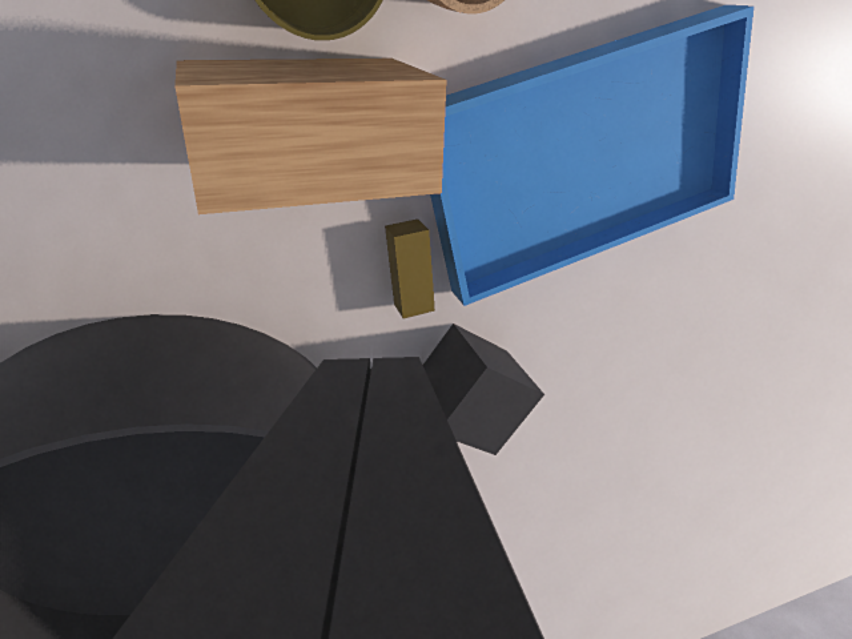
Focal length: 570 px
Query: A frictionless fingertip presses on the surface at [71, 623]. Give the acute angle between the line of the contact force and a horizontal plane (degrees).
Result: 6
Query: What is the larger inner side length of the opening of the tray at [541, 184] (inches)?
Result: 7
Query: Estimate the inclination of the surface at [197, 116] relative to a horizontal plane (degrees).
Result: 0
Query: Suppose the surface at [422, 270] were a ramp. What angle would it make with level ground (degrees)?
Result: 0
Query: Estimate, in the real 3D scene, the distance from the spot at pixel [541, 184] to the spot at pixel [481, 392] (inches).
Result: 5
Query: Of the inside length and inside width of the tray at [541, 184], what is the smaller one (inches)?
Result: 4
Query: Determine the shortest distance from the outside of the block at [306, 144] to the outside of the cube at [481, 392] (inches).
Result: 4
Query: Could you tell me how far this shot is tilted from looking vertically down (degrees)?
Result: 36
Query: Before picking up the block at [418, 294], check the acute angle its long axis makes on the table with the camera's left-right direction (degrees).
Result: 86
